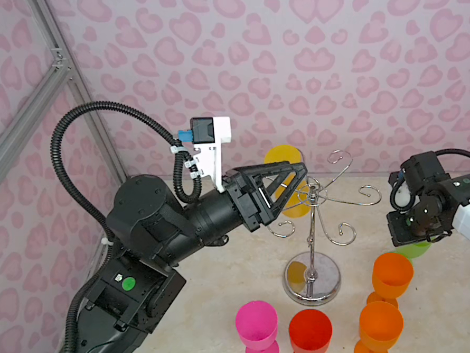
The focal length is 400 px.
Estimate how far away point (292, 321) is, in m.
0.757
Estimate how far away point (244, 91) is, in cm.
104.0
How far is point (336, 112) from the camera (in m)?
1.094
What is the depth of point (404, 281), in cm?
82.3
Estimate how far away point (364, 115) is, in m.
1.103
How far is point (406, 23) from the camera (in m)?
0.918
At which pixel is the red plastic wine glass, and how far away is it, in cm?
(310, 331), 76.1 cm
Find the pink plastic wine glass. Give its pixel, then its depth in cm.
(257, 324), 79.3 cm
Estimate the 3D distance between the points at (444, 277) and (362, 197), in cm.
40.9
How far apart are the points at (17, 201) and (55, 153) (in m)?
0.500
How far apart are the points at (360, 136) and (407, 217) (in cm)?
47.1
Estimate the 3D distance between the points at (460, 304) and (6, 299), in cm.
99.2
